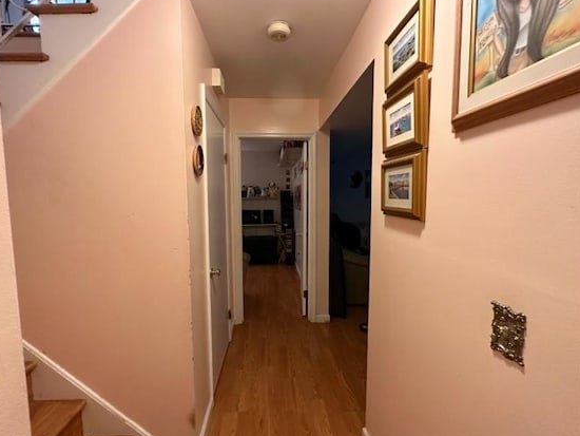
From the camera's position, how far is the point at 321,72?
7.64ft

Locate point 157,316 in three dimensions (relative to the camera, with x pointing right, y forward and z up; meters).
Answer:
(-0.66, 1.38, -0.49)

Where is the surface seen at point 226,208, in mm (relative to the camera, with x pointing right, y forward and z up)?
(-595, 2607, 85)

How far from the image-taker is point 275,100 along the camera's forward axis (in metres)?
2.92

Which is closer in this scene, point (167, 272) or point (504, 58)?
point (504, 58)

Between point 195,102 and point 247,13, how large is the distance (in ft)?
1.87

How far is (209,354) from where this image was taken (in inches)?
69.9

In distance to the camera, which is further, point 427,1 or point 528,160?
point 427,1

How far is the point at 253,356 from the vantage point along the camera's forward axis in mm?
2525

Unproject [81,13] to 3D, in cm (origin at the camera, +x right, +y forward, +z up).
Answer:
(-95, 127, 93)

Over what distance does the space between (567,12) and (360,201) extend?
5809mm

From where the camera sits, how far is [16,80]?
4.11ft

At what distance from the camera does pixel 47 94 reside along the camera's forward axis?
127 centimetres

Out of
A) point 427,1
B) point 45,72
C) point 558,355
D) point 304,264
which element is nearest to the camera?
point 558,355

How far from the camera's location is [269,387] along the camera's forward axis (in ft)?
6.96

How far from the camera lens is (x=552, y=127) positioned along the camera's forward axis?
1.90 ft

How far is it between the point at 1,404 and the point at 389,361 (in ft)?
4.36

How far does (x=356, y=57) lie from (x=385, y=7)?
16.7 inches

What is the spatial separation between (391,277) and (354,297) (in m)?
2.46

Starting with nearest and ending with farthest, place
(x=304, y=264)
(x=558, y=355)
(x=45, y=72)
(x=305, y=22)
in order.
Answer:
(x=558, y=355) < (x=45, y=72) < (x=305, y=22) < (x=304, y=264)

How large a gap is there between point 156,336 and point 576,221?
1577 mm

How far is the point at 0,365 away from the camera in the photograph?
546 millimetres

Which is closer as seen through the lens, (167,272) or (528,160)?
(528,160)
